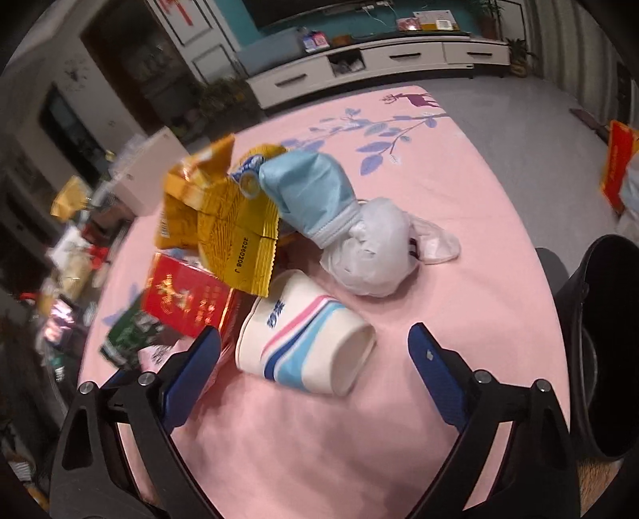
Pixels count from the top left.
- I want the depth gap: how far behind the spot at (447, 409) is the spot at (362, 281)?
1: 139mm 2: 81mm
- 2: 81mm
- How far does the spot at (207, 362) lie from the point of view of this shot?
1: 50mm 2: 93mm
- 2: 93mm
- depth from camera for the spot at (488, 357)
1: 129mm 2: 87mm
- 1: 129mm
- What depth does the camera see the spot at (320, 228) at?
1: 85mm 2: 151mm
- 2: 151mm
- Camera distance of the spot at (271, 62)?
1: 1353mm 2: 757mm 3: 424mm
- 1: 1353mm
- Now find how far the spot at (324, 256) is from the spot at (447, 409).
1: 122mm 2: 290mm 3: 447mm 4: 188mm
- 1: 122mm
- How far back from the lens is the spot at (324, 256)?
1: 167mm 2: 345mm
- 1: 167mm
